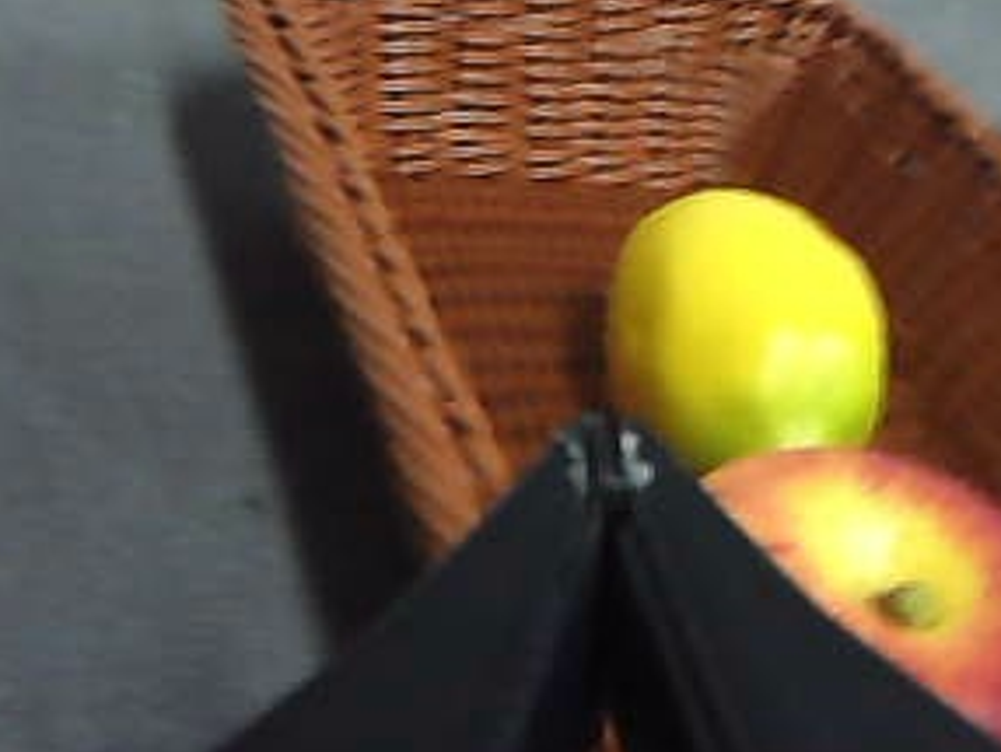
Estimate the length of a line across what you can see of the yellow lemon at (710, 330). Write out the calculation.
Real span ≈ 5.6 cm
Opposite edges: (607, 330), (887, 330)
Span in the image = 887 − 607 = 280 px
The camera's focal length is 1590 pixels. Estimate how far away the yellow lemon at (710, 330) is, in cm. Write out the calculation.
Depth = focal length × real span / span in the image = 1590 × 5.6 / 280 = 31.8 cm
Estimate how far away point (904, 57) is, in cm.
43.7
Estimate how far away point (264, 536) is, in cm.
29.6
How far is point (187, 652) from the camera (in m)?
0.27
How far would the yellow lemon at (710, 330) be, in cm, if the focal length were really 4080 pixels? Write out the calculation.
Depth = focal length × real span / span in the image = 4080 × 5.6 / 280 = 81.6 cm
